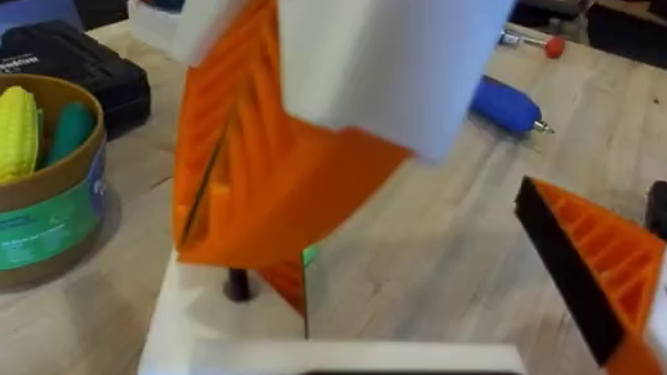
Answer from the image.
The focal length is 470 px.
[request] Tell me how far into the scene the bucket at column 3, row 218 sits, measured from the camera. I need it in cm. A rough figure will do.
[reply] 26
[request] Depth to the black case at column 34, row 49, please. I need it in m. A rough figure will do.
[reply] 0.44
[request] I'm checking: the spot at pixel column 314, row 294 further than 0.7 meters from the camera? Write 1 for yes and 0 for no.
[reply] 0
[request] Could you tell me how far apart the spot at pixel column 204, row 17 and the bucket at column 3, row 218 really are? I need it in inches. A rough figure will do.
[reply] 8
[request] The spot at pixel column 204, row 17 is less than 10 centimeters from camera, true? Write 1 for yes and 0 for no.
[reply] 0
